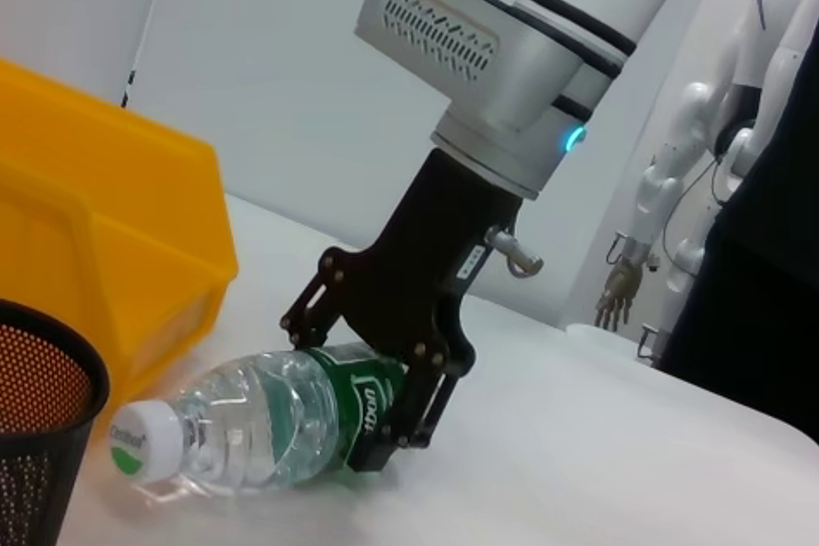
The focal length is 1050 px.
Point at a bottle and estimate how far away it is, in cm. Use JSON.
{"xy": [256, 419], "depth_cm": 44.5}
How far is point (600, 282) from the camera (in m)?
2.47
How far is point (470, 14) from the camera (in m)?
0.45
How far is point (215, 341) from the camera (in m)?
0.62
